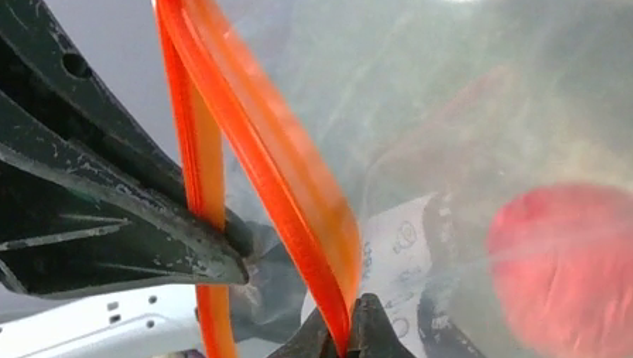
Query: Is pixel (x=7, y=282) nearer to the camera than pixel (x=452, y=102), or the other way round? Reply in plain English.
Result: Pixel (x=7, y=282), by the look of it.
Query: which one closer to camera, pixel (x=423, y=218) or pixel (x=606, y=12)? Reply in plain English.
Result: The nearer one is pixel (x=606, y=12).
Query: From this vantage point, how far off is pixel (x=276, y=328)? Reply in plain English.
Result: Maybe 45.3cm.
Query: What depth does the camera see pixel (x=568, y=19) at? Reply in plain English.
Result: Around 37.5cm.
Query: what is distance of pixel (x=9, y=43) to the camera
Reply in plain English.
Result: It's roughly 18.4cm from the lens.
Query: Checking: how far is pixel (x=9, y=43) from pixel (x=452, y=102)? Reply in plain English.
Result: About 30.8cm apart.
